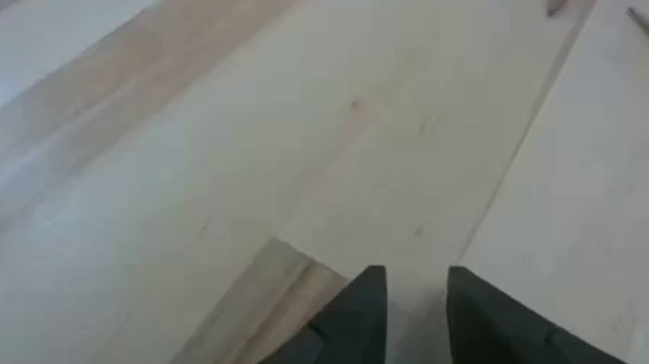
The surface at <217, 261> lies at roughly 11.3 centimeters from the camera.
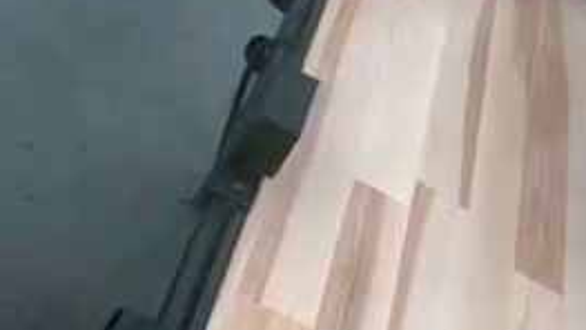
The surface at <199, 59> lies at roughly 163.6 centimeters from the camera.
